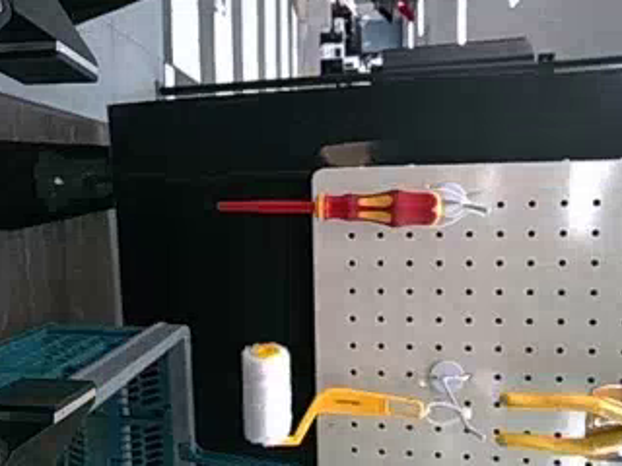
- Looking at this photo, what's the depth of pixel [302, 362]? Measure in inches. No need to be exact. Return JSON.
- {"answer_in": 19}
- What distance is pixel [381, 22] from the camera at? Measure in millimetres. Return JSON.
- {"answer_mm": 7270}
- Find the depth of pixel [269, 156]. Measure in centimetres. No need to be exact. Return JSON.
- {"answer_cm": 49}
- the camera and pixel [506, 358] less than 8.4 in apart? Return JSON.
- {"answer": false}
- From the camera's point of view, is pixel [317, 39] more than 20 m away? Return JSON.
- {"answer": false}
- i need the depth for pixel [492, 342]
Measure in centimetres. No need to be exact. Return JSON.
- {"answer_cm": 43}
